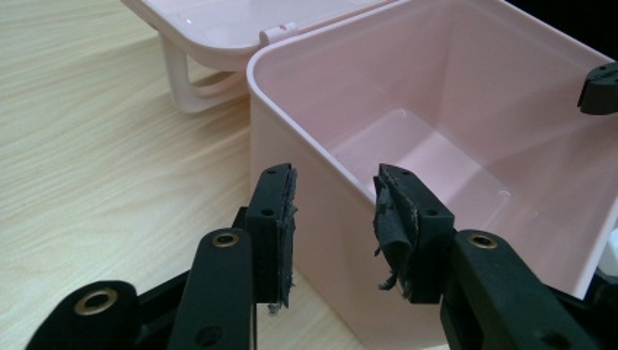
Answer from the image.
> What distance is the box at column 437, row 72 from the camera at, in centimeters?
28.9 centimeters
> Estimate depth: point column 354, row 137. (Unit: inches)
11.8 inches
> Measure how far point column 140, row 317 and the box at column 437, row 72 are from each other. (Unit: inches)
11.8 inches
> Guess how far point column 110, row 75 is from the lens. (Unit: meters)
0.294 meters
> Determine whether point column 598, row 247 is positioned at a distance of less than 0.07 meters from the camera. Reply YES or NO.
NO
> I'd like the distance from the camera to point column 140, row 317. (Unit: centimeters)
6.2 centimeters
